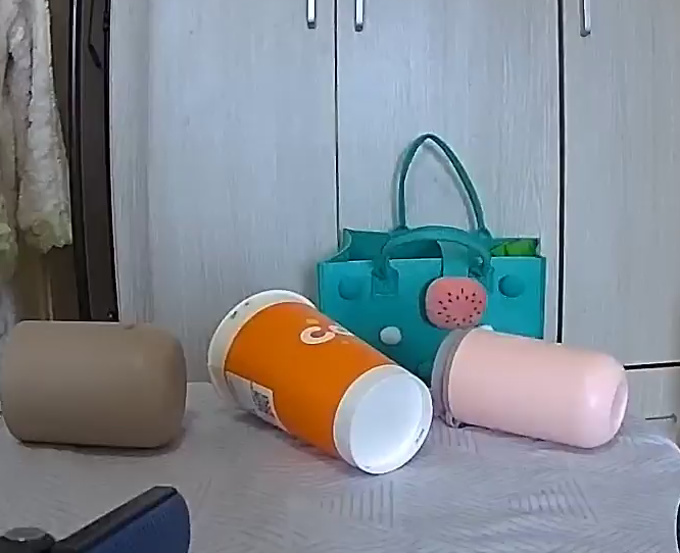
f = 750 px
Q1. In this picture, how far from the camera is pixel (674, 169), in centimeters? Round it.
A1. about 116 cm

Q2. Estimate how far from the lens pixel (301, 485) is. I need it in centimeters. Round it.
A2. about 39 cm

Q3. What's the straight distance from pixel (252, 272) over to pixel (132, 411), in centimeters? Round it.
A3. about 74 cm

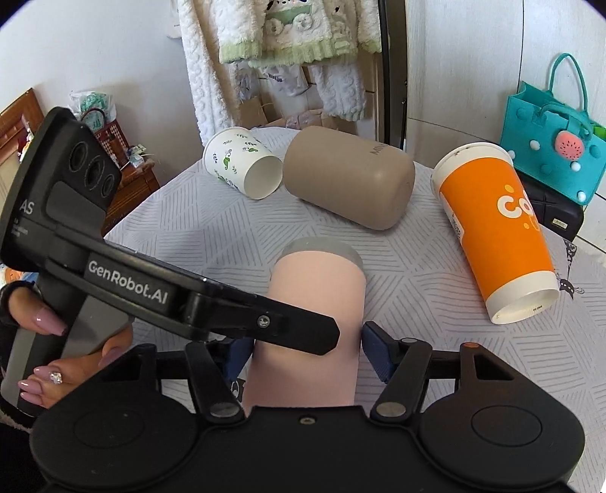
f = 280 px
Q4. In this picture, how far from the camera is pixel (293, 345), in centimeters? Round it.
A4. about 11 cm

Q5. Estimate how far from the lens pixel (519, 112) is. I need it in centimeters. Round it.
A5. about 43 cm

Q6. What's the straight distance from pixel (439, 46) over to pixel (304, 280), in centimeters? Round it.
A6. about 86 cm

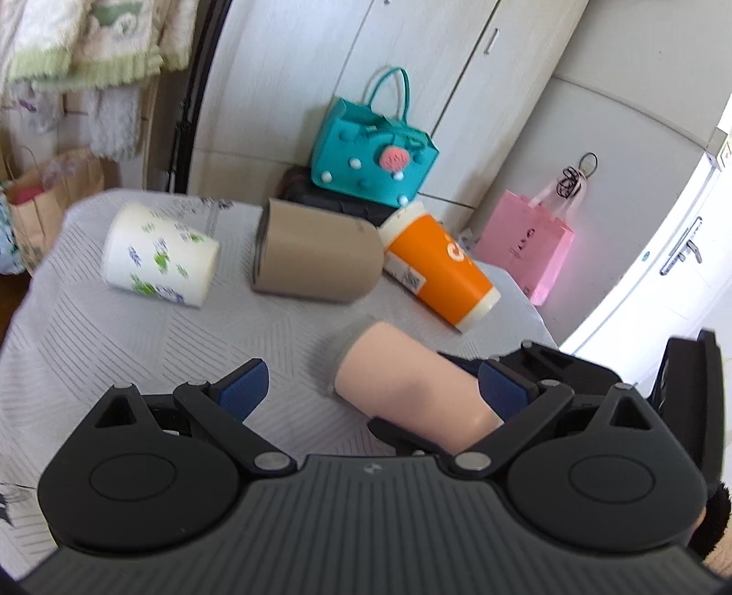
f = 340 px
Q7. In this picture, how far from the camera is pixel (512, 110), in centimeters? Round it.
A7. about 101 cm

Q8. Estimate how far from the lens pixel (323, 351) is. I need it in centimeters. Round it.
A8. about 26 cm

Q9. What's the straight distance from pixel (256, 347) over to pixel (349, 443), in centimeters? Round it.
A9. about 10 cm

